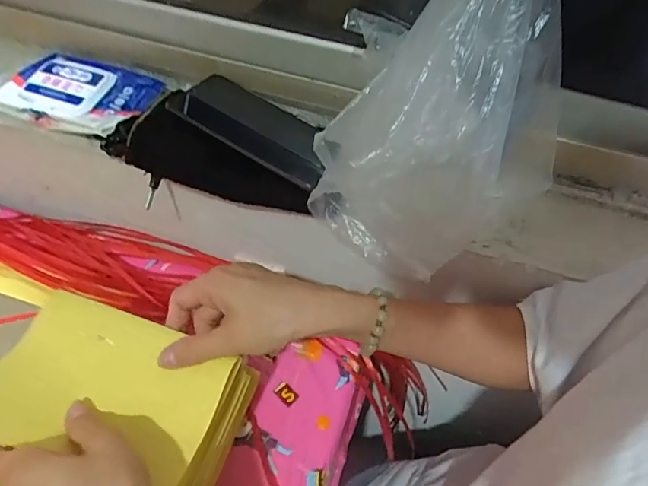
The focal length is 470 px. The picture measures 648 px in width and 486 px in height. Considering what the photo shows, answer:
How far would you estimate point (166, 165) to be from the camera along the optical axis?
0.432 metres

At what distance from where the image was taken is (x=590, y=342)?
321 mm

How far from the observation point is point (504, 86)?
28.0 centimetres

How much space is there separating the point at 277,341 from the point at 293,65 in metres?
0.269

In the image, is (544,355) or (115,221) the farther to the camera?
(115,221)

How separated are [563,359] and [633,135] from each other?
0.762 feet

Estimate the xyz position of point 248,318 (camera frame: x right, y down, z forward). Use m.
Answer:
(-0.053, 0.053, 0.339)

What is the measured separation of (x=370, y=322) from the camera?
1.140 ft

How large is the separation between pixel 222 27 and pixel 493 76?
0.292 m

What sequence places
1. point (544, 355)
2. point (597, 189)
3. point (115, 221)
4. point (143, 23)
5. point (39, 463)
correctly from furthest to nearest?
point (115, 221), point (143, 23), point (597, 189), point (544, 355), point (39, 463)

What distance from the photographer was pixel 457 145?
0.291m

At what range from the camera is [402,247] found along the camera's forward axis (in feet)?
1.144

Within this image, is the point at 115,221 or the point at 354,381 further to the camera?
the point at 115,221

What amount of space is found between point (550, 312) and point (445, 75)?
212 millimetres

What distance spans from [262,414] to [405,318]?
7.31 inches

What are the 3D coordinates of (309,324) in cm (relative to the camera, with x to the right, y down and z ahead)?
(-1.0, 5.7, 33.5)

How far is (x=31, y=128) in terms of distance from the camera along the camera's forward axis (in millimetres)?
509

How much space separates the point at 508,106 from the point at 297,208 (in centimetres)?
21.0

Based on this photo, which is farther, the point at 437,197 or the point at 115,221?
the point at 115,221

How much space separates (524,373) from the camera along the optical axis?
384mm

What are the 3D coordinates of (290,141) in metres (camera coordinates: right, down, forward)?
(-0.036, -0.114, 0.525)

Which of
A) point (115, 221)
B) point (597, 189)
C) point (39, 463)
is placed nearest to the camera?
point (39, 463)

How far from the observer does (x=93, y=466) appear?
278 mm
